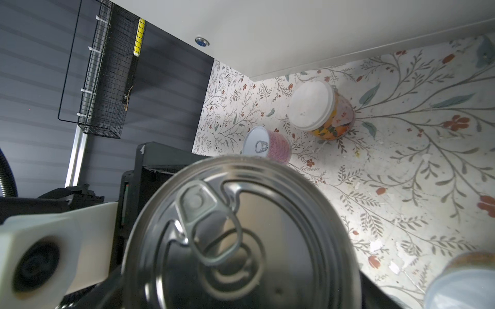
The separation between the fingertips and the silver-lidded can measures 3cm.
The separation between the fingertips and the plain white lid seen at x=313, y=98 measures 20cm.
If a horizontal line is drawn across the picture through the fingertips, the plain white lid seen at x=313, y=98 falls above it.
